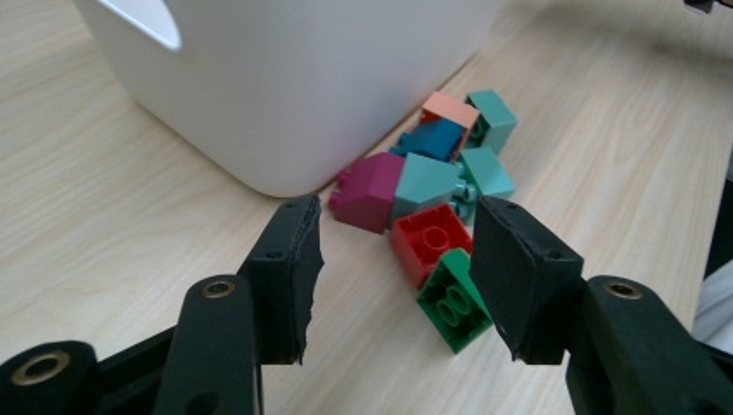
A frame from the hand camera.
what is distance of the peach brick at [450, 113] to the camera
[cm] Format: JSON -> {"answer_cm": 22.5}
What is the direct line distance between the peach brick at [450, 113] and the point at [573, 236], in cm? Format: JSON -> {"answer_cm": 10.3}
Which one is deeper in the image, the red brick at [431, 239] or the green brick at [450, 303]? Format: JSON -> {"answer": "red brick"}
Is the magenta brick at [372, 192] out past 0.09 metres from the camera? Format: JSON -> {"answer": true}
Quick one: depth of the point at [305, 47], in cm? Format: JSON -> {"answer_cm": 13.2}
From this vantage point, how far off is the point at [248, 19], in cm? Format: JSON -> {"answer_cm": 11.8}
